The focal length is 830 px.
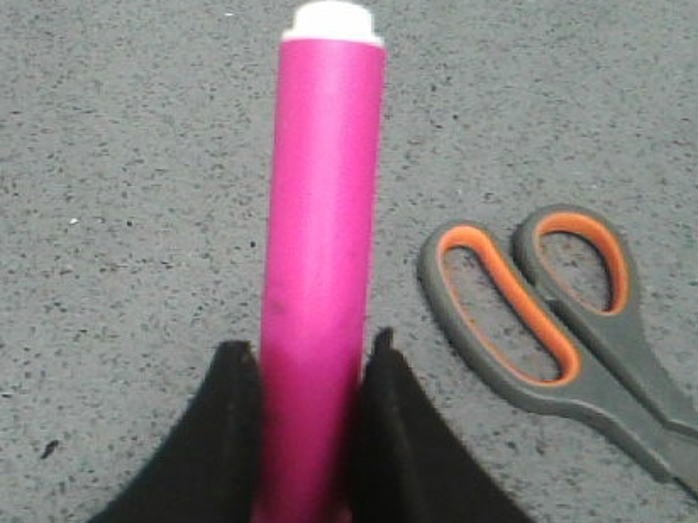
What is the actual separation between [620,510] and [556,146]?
0.15 metres

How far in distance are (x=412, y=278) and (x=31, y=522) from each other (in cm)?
14.4

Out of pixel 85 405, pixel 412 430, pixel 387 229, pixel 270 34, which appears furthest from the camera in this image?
pixel 270 34

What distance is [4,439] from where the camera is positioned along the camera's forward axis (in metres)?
0.25

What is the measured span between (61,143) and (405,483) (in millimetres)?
273

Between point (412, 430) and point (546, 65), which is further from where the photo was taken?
point (546, 65)

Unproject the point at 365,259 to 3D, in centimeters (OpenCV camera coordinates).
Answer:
(0.2, 0.0, 11.1)

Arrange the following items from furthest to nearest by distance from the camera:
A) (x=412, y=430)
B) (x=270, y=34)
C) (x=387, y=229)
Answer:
1. (x=270, y=34)
2. (x=387, y=229)
3. (x=412, y=430)

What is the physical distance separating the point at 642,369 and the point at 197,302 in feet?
0.48

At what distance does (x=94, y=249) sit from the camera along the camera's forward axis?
294 mm

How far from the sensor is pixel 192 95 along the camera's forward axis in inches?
13.52

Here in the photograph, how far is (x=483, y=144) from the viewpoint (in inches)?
13.64

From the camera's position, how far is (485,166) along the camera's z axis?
34.0cm

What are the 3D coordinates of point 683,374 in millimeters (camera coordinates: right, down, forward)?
(112, 37, 294)

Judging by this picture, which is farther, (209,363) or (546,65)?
(546,65)

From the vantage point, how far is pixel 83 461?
25.1 cm

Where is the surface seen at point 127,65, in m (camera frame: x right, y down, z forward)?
(-0.095, -0.084, 0.350)

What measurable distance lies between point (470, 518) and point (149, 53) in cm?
31.5

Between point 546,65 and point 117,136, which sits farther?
point 546,65

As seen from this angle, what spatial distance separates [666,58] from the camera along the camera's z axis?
1.286ft

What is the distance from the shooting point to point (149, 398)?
0.27 m

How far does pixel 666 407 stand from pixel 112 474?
0.556 feet

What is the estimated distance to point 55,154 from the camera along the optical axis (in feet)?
1.04
